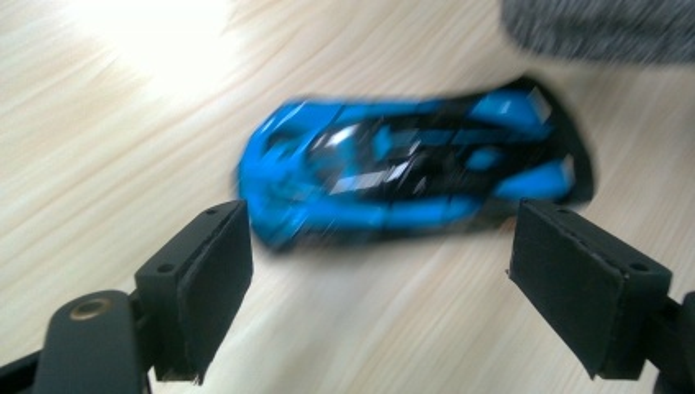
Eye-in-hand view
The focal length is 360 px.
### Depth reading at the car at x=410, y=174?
about 0.145 m

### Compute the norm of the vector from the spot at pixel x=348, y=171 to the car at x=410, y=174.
about 0.026 m

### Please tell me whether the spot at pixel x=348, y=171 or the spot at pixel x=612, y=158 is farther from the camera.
the spot at pixel x=612, y=158

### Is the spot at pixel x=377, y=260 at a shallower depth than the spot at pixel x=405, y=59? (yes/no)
yes

